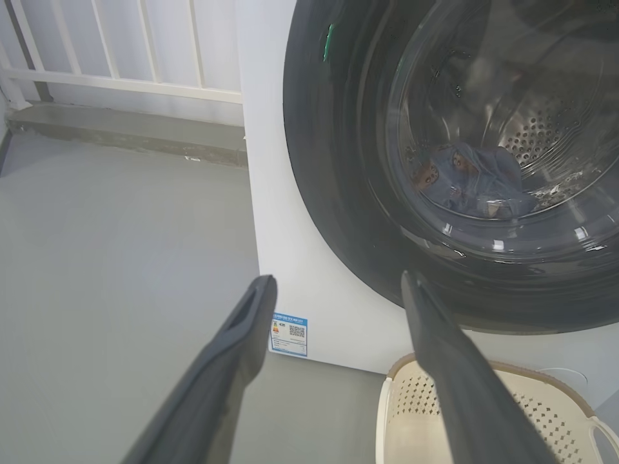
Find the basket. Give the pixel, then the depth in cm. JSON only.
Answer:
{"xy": [536, 406], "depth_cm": 42.0}

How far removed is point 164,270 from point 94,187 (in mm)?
539

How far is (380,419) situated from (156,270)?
25.49 inches

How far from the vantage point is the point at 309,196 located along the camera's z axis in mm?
334

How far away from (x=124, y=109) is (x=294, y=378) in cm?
126.2

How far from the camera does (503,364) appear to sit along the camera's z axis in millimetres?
418

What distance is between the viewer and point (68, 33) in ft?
3.570

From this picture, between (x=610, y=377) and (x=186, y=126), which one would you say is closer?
(x=610, y=377)

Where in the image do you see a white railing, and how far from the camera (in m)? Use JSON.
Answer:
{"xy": [109, 81], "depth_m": 1.175}

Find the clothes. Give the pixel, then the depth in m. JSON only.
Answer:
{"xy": [471, 183], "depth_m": 0.436}

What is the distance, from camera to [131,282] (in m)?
0.772

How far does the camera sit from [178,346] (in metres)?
0.635

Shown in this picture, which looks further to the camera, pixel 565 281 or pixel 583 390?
pixel 583 390

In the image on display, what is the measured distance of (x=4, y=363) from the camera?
2.015ft

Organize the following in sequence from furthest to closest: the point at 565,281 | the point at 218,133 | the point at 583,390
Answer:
the point at 218,133
the point at 583,390
the point at 565,281

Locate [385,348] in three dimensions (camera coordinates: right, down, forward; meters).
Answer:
(0.121, 0.187, 0.496)

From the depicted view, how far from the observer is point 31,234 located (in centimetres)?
92.4

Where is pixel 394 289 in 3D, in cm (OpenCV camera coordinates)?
(10.4, 7.0, 37.7)

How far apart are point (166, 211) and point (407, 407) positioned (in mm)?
860

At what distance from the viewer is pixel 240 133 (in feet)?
3.971

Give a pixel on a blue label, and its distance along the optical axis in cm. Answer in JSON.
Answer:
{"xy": [289, 333], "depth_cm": 54.1}
